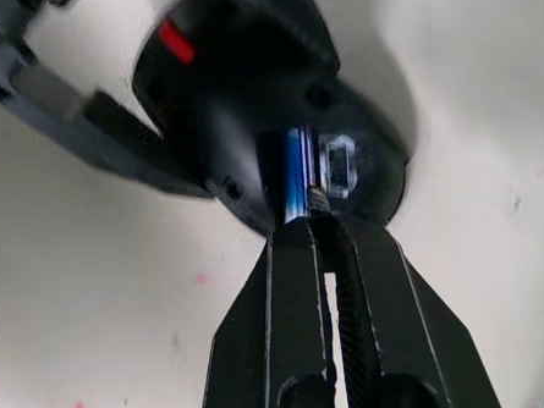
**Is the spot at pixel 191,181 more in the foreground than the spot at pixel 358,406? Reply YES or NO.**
NO.

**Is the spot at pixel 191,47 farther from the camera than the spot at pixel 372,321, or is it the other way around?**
The spot at pixel 191,47.

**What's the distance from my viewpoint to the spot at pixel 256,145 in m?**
0.15 metres.

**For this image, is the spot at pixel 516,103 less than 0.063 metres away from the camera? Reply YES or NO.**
NO.

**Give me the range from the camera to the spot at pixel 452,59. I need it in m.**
0.15 metres.

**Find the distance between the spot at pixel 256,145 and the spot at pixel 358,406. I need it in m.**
0.10 metres.

